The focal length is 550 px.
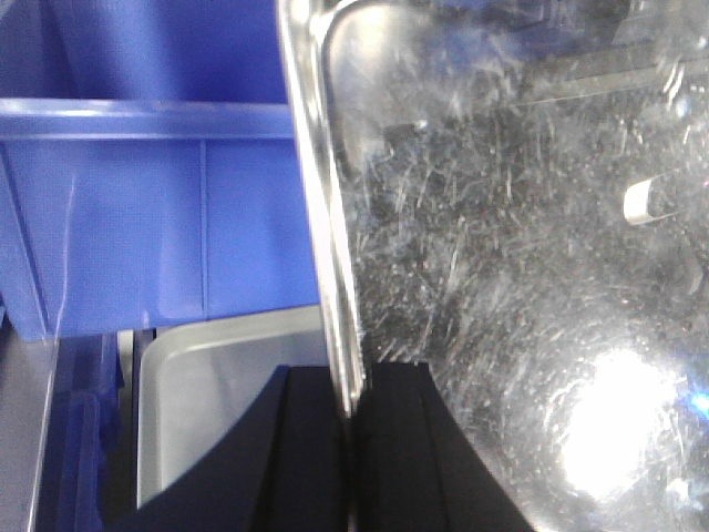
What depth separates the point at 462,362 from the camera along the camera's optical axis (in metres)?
0.136

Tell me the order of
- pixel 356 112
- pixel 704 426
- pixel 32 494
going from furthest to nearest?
pixel 32 494 > pixel 704 426 > pixel 356 112

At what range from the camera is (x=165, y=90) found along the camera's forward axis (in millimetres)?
643

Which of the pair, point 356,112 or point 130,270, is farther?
point 130,270

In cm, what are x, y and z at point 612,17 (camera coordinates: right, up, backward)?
(7.7, 6.4, -15.6)

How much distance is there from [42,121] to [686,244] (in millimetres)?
271

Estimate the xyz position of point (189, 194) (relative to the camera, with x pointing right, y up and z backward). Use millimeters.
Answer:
(-89, 28, -322)

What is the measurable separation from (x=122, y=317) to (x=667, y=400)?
12.76 inches

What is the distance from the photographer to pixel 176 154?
30.0cm

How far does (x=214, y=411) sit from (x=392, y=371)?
0.300 meters

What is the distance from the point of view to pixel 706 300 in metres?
0.164

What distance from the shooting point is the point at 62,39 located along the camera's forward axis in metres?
0.578

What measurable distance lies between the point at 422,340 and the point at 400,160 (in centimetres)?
4.4

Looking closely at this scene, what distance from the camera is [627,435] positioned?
5.79 inches

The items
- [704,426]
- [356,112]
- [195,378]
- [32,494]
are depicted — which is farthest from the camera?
[195,378]

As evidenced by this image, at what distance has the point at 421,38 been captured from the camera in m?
0.135

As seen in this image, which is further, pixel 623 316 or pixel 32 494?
pixel 32 494

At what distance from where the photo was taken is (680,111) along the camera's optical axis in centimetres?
16.3

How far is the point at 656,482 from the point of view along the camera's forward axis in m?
0.150

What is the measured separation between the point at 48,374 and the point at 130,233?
11.1 centimetres

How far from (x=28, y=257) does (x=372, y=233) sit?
0.263m

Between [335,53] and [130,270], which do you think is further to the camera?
[130,270]

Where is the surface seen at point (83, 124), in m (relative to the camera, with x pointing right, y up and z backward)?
(-0.127, 0.058, -0.272)
